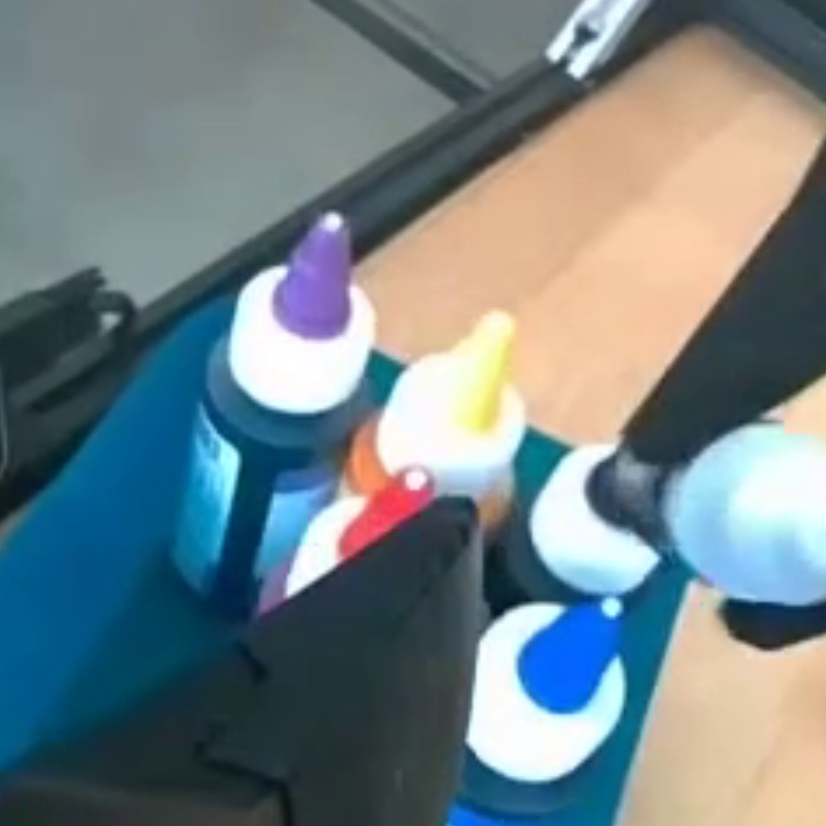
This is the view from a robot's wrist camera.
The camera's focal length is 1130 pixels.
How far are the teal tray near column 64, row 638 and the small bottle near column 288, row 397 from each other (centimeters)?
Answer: ~7.9 cm
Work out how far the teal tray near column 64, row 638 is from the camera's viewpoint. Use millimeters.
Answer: ~241 mm
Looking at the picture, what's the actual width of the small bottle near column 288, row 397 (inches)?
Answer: ~1.2 in
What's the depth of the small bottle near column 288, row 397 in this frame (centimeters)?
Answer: ~21.8 cm
